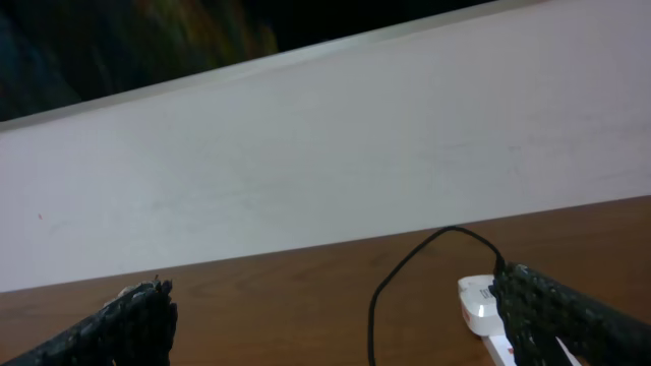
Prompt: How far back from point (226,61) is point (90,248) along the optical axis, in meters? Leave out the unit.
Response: 0.100

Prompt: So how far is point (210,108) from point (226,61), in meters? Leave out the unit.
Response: 0.094

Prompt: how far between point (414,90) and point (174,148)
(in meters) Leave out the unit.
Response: 0.459

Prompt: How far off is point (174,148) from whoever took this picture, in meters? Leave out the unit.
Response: 0.635

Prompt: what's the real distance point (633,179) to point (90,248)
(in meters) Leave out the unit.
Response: 1.075

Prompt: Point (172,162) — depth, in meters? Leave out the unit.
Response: 0.643

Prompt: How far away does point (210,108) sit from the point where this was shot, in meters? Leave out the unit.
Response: 0.607

